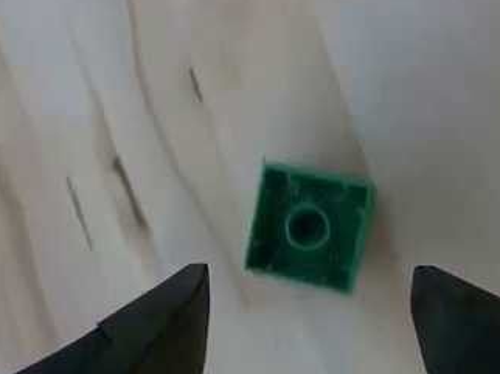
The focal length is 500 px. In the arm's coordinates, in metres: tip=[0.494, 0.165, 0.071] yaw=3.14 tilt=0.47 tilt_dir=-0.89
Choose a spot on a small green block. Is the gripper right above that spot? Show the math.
Small green block: at (309, 227)
Spot straight below the gripper: (343, 268)
Error right in the picture ≈ -0.009 m
Error up in the picture ≈ 0.011 m
Picture right, in the arm's axes = (cos(yaw), sin(yaw)) = (cos(3.14), sin(3.14)) = (-1.000, 0.002)
Picture up, in the arm's axes = (-sin(yaw), cos(yaw)) = (-0.002, -1.000)
Move = error right · picture right + error up · picture up = -0.009 · (-1.000, 0.002) + 0.011 · (-0.002, -1.000) = (0.009, -0.011) m
Goal = tip + move = (0.494, 0.165) + (0.009, -0.011) = (0.503, 0.154) m
Distance to move = √(0.009² + (-0.011)²) = 0.014 m
Lined up (within 0.02 m)? 0.014 < 0.02, so yes
